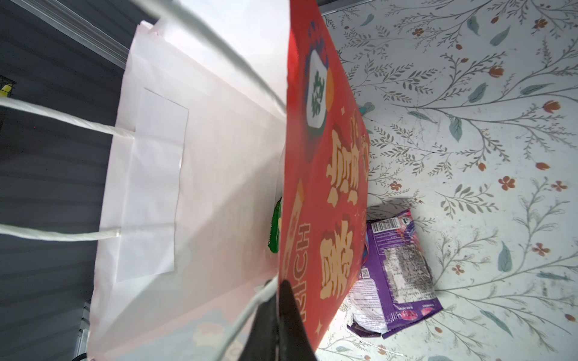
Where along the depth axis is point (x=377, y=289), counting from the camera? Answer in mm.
Point (x=377, y=289) sits about 269 mm away.
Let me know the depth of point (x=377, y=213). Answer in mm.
328 mm, roughly.
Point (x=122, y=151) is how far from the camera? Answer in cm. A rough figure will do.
14 cm.
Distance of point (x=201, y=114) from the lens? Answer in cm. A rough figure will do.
Its depth is about 18 cm.
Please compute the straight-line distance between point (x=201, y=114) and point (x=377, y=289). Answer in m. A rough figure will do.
It's about 0.29 m.
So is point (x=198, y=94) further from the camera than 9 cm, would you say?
Yes
